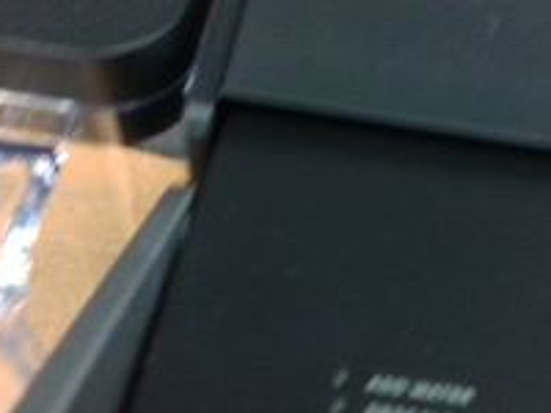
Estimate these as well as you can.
Judging by eye, the spot at pixel (331, 224) is 0.140 metres from the camera.
In camera coordinates, the spot at pixel (67, 128) has a depth of 0.180 metres.
In this image, the depth of the spot at pixel (320, 161) is roughly 0.148 metres.
The straight-line distance between the spot at pixel (331, 224) and the spot at pixel (320, 161) is 0.014 metres.
